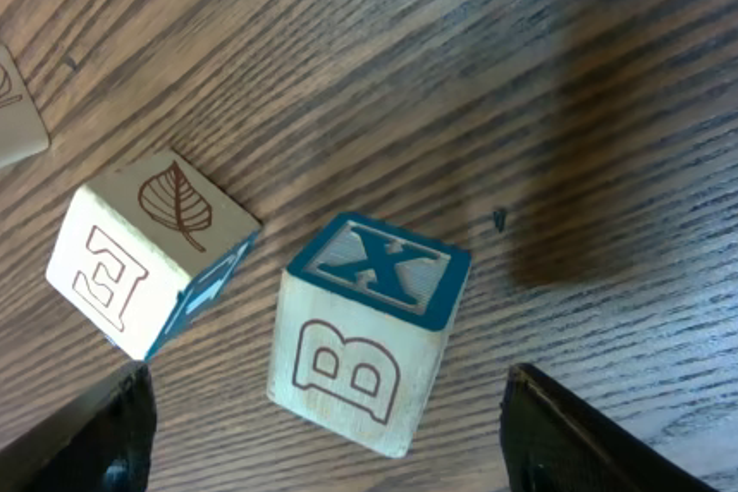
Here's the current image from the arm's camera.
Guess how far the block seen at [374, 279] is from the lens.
approx. 100 mm
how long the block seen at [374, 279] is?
approx. 41 mm
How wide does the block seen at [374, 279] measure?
approx. 29 mm
